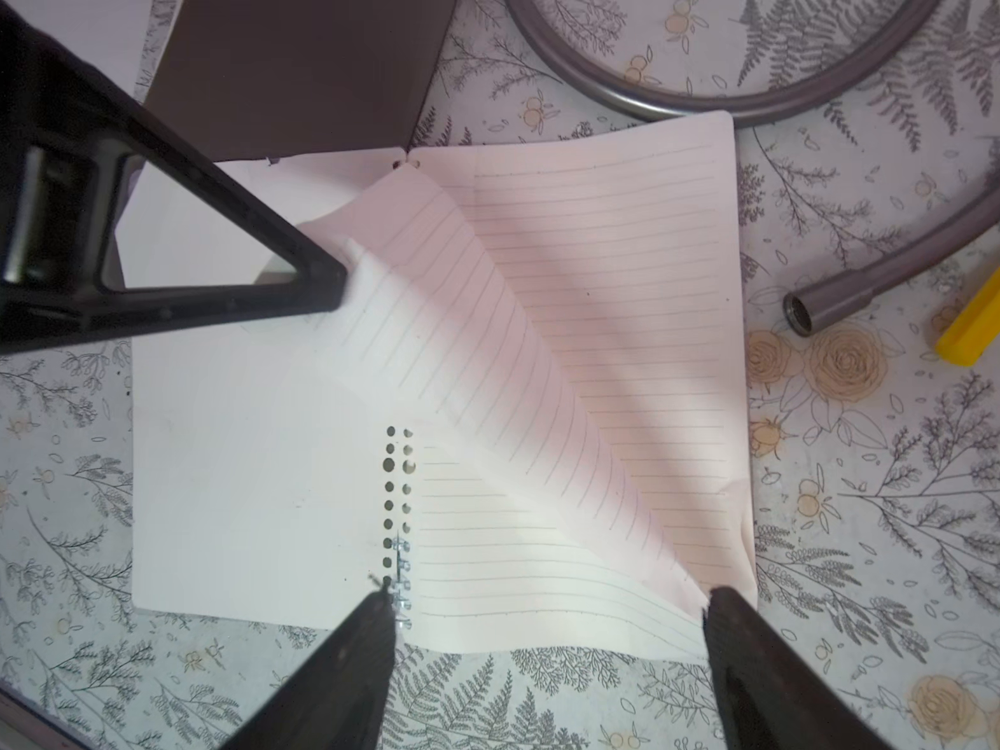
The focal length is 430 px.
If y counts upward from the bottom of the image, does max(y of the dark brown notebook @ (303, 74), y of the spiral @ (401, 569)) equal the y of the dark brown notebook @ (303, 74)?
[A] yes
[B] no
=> [A]
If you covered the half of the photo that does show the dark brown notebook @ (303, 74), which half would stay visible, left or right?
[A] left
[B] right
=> [B]
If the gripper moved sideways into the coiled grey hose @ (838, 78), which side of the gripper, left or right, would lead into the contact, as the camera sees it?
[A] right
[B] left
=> [A]
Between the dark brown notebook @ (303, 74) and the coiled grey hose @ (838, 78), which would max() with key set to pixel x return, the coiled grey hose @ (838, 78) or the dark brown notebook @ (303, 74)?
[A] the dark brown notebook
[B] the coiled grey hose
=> [B]
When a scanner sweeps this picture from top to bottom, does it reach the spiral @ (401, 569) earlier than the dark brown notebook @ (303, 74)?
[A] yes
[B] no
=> [B]
